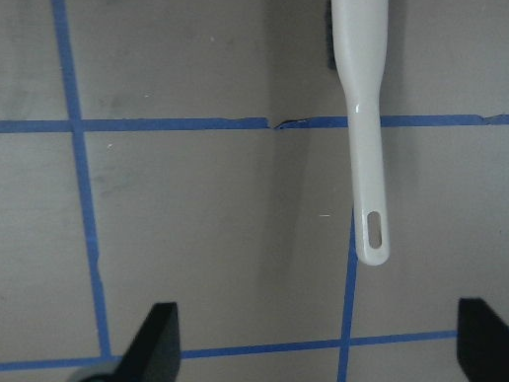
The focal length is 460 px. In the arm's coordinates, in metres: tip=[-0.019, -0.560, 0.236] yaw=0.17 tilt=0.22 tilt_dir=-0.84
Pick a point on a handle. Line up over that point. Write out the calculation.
Handle: pixel (371, 233)
Where the gripper would land: (262, 136)
Error right in the picture: about 0.074 m
Error up in the picture: about -0.058 m
Picture right, in the arm's axes = (cos(yaw), sin(yaw)) = (cos(0.17), sin(0.17)) = (0.986, 0.169)
Picture up, in the arm's axes = (-sin(yaw), cos(yaw)) = (-0.169, 0.986)
Move = error right * picture right + error up * picture up = 0.074 * (0.986, 0.169) + (-0.058) * (-0.169, 0.986) = (0.083, -0.045) m
New position = tip + move = (-0.019, -0.560) + (0.083, -0.045) = (0.064, -0.605) m
Distance to move = sqrt(0.083^2 + (-0.045)^2) = 0.094 m
Already lined up (within 0.02 m)? 0.094 >= 0.02, so no
